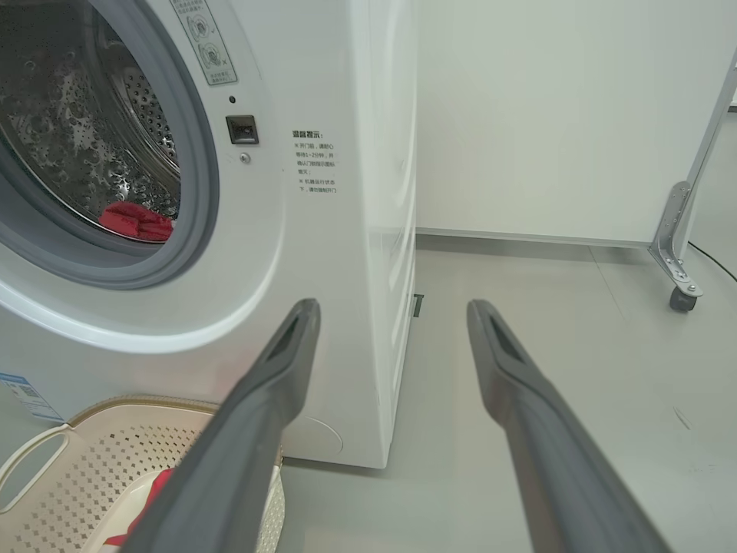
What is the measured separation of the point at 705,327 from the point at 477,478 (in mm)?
626

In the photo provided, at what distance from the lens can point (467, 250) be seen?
1.091 metres

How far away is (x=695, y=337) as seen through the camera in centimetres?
72.3

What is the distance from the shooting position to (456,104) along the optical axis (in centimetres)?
84.5

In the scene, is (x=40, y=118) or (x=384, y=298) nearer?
(x=384, y=298)

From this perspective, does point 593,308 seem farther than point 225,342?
Yes

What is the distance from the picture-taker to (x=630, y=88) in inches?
29.59

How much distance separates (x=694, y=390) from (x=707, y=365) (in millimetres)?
85

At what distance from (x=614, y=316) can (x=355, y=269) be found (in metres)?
0.731

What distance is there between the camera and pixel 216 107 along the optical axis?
0.961 ft

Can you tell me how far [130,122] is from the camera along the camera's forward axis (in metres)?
0.746

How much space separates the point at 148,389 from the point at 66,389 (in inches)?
5.73

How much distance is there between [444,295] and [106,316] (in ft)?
2.240

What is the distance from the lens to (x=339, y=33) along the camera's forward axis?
0.791 ft

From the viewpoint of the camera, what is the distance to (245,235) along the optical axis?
349 millimetres

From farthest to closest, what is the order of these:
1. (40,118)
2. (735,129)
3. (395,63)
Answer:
1. (735,129)
2. (40,118)
3. (395,63)

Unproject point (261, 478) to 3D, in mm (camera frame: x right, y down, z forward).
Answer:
(-20, 37, 66)

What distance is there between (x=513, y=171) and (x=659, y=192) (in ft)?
1.089

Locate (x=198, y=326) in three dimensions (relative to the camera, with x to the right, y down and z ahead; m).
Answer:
(-0.191, 0.056, 0.420)

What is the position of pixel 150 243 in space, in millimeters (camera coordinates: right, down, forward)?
(-258, -38, 449)

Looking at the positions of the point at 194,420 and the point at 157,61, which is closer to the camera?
the point at 157,61

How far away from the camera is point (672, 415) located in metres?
0.579

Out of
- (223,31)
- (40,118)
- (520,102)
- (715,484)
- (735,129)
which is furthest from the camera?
(735,129)
